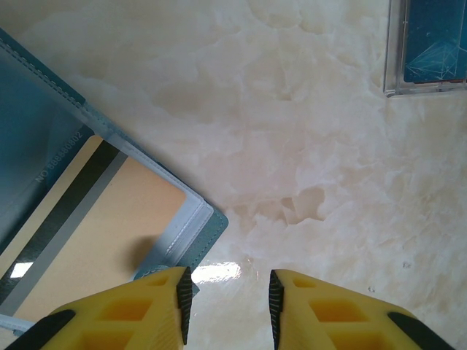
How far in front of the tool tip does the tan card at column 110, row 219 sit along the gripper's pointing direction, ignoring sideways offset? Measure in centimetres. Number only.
4.2
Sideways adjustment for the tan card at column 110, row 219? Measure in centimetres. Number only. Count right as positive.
-5.6
